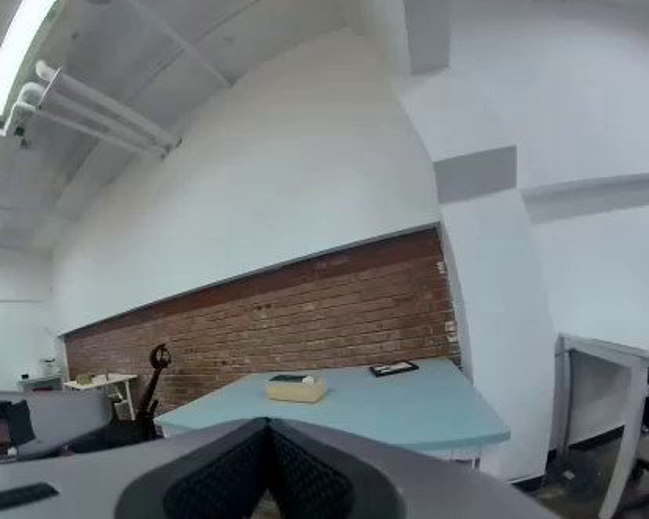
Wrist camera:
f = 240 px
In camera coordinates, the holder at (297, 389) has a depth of 0.839 metres.
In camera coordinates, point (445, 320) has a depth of 1.233 metres.
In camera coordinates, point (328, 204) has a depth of 1.369 metres.
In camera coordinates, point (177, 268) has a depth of 1.619 metres.
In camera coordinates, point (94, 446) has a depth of 0.718 metres.
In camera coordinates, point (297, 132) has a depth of 1.507 metres.
